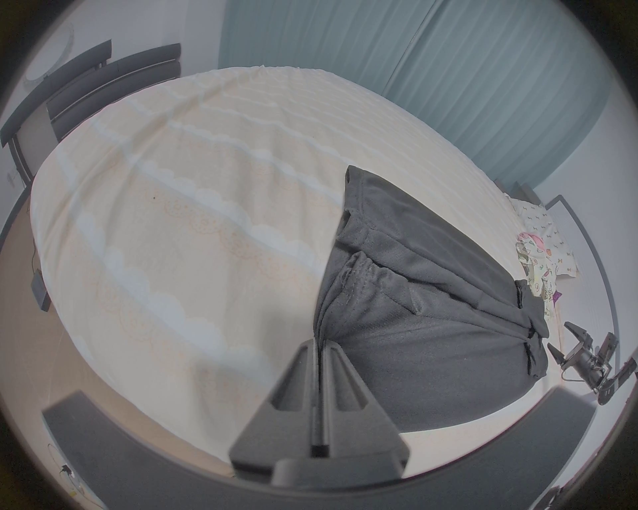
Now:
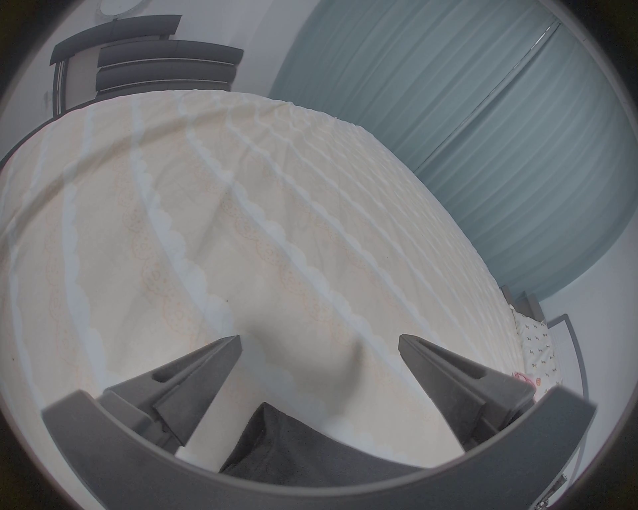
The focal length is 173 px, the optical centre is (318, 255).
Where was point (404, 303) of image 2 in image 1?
[396, 152]
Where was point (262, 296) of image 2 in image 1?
[325, 139]
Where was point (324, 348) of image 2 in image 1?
[362, 157]
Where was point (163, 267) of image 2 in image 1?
[276, 132]
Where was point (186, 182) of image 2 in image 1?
[253, 110]
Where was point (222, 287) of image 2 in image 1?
[306, 136]
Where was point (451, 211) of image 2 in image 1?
[427, 121]
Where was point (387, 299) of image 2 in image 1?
[385, 148]
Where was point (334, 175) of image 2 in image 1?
[324, 100]
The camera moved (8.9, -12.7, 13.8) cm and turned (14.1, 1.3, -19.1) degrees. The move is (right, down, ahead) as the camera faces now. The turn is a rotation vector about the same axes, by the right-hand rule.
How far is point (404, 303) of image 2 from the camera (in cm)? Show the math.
Match in image 1: (396, 152)
Lens distortion: too large to triangulate
Estimated depth: about 19.7 cm
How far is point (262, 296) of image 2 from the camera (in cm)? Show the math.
Match in image 1: (325, 139)
Lens distortion: too large to triangulate
Estimated depth: about 11.8 cm
